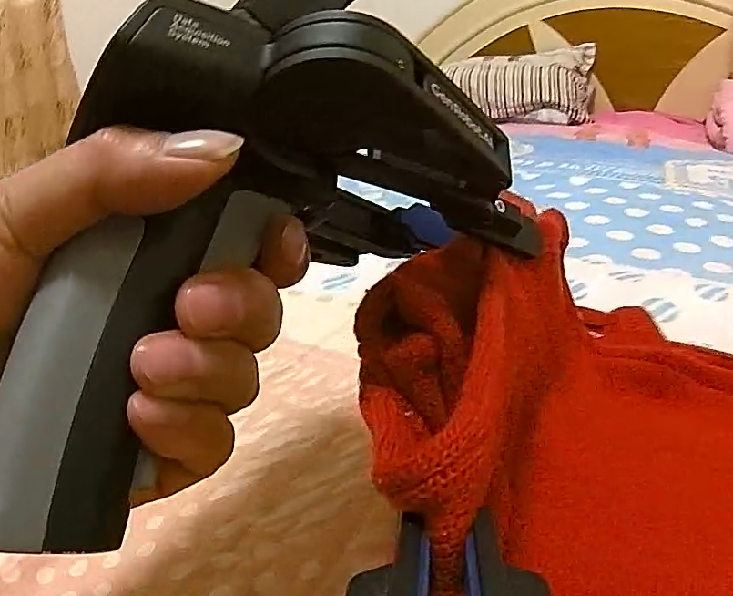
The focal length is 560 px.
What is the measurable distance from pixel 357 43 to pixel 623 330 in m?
0.264

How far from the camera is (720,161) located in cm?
90.0

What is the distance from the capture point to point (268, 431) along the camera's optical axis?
0.299 meters

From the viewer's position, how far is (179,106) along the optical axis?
116mm

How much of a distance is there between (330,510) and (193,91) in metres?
0.186

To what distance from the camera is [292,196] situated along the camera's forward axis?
0.510 feet

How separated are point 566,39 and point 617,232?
1.297 meters

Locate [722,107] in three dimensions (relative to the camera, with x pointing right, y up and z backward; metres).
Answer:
(0.782, 0.467, -1.041)

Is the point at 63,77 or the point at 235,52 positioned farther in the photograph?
the point at 63,77

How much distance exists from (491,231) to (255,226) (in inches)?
3.90

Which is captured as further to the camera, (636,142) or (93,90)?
(636,142)

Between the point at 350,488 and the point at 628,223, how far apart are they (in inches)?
18.72

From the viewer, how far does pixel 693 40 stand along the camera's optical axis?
1.314m

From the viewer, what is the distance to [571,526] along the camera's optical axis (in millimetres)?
188

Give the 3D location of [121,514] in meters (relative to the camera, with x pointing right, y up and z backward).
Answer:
(-0.057, -0.047, -0.113)

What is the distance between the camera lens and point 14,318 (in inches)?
4.65

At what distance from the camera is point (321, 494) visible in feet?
0.811

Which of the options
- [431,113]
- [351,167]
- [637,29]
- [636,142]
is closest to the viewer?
[431,113]

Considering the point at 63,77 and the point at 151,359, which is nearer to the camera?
the point at 151,359

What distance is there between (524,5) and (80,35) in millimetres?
1429

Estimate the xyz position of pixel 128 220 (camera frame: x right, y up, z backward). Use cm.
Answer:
(-5.6, 1.9, -12.4)

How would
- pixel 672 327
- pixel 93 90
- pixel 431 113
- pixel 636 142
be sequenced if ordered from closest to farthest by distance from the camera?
1. pixel 93 90
2. pixel 431 113
3. pixel 672 327
4. pixel 636 142

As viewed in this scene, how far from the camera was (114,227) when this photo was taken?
4.80 inches
